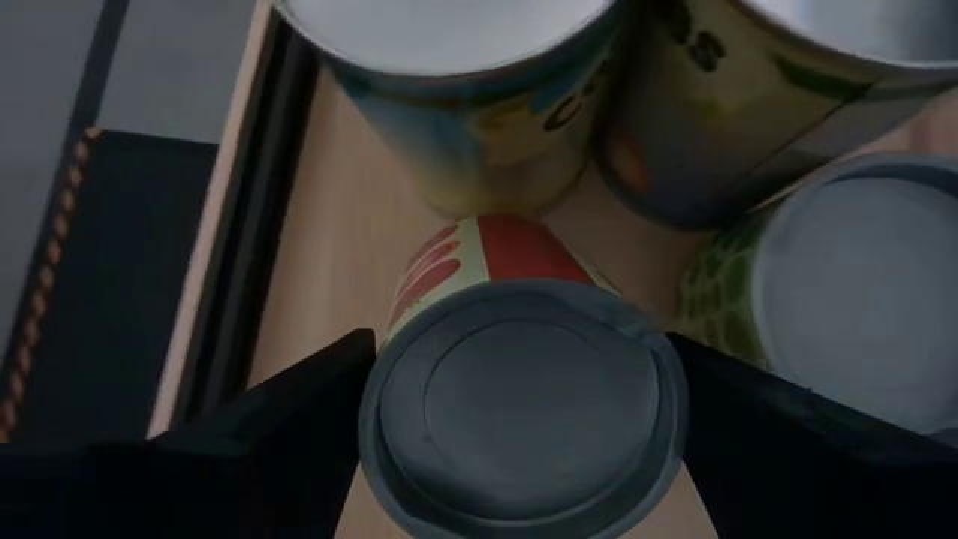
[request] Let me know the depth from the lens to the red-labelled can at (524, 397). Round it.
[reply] The depth is 0.09 m.
